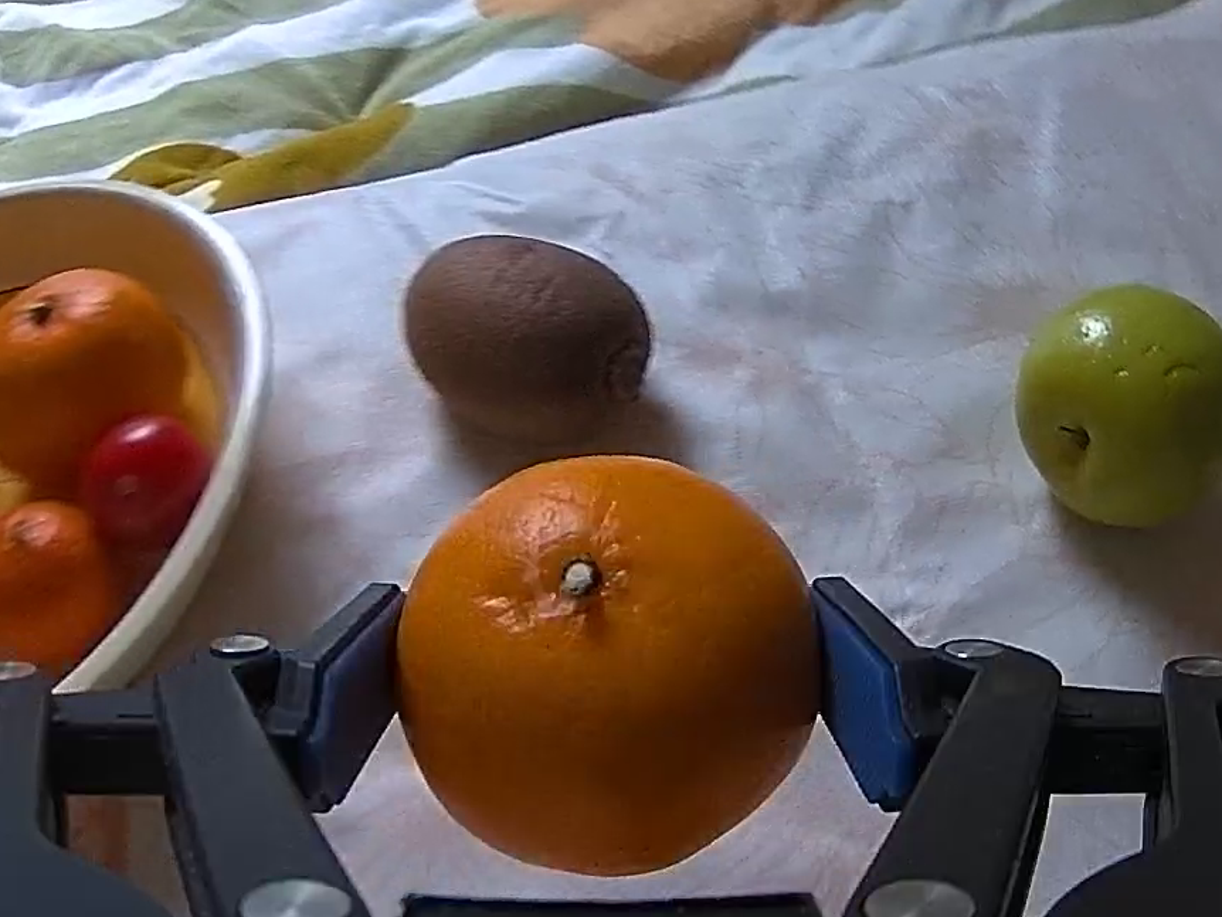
As the frame is displayed, does the green apple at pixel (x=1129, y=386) sit down or up from the bowl at pixel (x=27, y=233)?
Answer: Down
The bowl at pixel (x=27, y=233) doesn't move, so does the orange at pixel (x=610, y=635) have to travel farther from the camera or closer to the camera to get to it?
Answer: Farther
Suppose the fingers open to 5 inches. Is the brown kiwi narrow enough to slip between them? Return a boolean.
Answer: True
Which way, right or left, should the bowl at pixel (x=27, y=233) be shifted to be centred horizontally in the image?
Answer: Right
Is the orange at pixel (x=610, y=635) a place that the green apple reaches by moving closer to the camera or farther from the camera?
Answer: Closer
